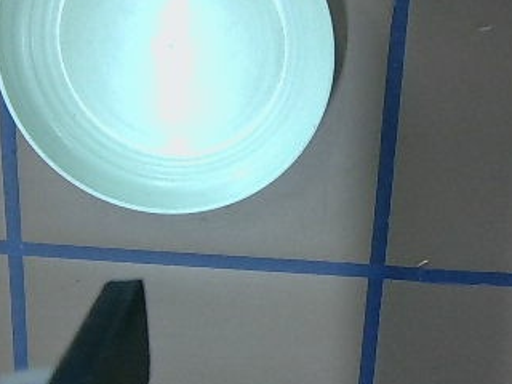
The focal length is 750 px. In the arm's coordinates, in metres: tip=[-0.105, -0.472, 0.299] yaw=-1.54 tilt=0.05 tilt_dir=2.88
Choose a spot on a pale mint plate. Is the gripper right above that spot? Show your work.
Pale mint plate: pixel (164, 26)
Where the gripper would land: (354, 50)
Gap right in the picture ≈ -0.113 m
Gap up in the picture ≈ 0.016 m
Picture right, in the arm's axes = (cos(yaw), sin(yaw)) = (cos(-1.54), sin(-1.54)) = (0.031, -1.000)
Picture up, in the arm's axes = (-sin(yaw), cos(yaw)) = (1.000, 0.031)
Move = gap right * picture right + gap up * picture up = -0.113 * (0.031, -1.000) + 0.016 * (1.000, 0.031) = (0.012, 0.113) m
Goal = tip + move = (-0.105, -0.472) + (0.012, 0.113) = (-0.093, -0.359) m
Distance to move = sqrt(0.012^2 + 0.113^2) = 0.114 m
Lined up (within 0.02 m)? 0.114 >= 0.02, so no
